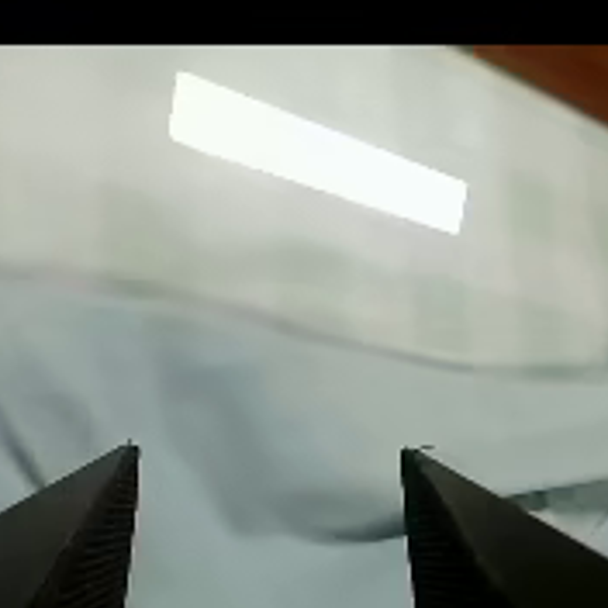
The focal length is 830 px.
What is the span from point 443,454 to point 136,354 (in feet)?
0.517

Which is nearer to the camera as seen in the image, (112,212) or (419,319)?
(112,212)

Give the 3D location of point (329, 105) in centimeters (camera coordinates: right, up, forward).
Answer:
(1.2, 9.4, 39.9)

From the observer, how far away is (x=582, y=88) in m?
0.548

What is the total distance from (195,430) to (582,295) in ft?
0.891

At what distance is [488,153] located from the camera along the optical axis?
1.527 ft

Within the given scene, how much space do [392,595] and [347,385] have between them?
91 millimetres

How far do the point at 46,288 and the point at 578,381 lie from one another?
299 millimetres

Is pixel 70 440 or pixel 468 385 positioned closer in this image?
pixel 70 440

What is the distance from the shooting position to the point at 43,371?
280 mm

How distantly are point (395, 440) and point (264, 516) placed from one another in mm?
78

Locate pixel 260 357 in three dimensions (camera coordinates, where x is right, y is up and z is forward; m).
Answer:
(-0.018, -0.022, 0.337)

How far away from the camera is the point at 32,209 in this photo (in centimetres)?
29.5

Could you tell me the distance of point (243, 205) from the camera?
352 mm

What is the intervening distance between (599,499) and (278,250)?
227 mm

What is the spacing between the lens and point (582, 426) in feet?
1.478

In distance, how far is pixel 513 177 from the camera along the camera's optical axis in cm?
47.4

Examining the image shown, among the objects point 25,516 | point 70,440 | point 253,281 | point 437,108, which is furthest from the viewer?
point 437,108

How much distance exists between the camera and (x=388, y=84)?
1.411 ft

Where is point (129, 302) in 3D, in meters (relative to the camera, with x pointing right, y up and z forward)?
(-0.065, 0.001, 0.309)

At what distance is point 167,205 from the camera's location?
0.330 m

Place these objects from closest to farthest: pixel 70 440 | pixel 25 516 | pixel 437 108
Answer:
pixel 25 516 → pixel 70 440 → pixel 437 108

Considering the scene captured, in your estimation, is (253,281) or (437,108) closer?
(253,281)
